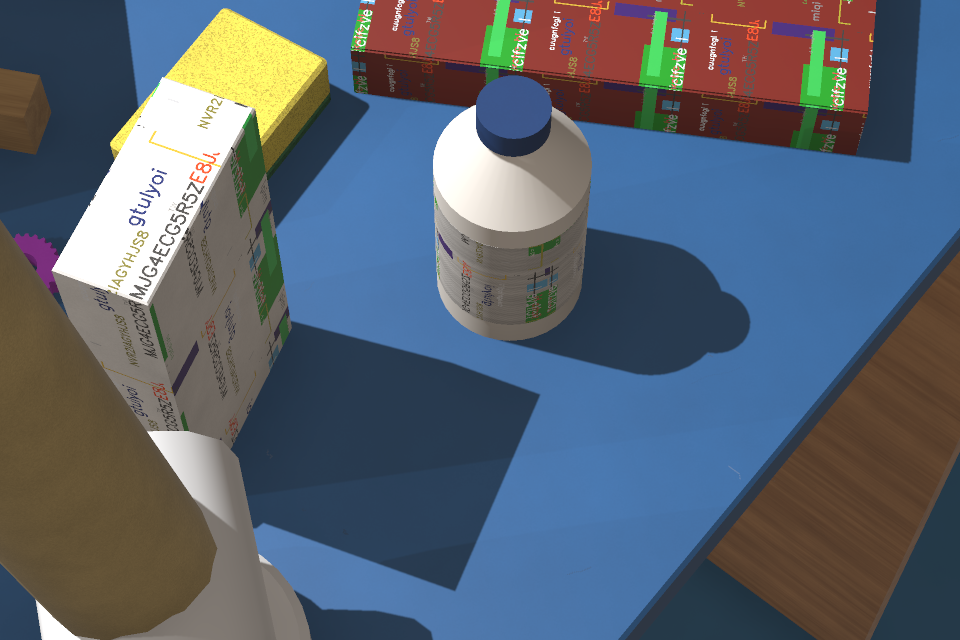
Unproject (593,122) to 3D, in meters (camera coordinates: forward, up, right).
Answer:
(0.991, 0.093, 0.053)

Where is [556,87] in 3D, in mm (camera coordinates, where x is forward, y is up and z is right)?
(970, 107, 35)

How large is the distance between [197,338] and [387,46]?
215 mm

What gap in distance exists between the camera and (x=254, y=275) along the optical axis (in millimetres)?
857

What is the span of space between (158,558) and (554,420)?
0.880 ft

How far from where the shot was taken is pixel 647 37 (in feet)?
3.186

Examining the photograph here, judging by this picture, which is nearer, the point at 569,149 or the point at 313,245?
the point at 569,149

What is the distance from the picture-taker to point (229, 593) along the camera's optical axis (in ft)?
2.426

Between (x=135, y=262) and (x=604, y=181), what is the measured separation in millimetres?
289

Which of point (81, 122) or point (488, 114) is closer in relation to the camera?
point (488, 114)

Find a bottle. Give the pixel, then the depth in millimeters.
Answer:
(511,212), 850 millimeters

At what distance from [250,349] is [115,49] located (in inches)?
8.00

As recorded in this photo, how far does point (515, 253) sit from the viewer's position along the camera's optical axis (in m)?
0.869

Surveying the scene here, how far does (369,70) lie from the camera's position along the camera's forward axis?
981 mm

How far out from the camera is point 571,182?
85.6 cm

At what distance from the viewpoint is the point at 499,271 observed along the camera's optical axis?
0.882 meters

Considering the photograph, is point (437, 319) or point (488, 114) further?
point (437, 319)

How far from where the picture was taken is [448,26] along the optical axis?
974 mm
